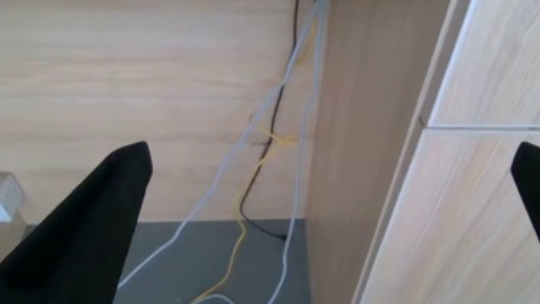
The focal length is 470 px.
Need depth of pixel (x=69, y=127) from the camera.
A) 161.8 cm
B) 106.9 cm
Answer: B
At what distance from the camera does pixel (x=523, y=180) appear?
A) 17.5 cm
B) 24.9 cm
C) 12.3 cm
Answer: C
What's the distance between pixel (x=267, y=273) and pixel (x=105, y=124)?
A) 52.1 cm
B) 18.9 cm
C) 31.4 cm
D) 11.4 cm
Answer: A
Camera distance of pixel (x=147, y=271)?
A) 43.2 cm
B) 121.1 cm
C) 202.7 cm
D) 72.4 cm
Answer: B
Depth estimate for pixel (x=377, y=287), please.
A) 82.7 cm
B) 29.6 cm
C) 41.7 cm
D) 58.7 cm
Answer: D
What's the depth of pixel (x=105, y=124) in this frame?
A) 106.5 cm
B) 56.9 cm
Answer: A
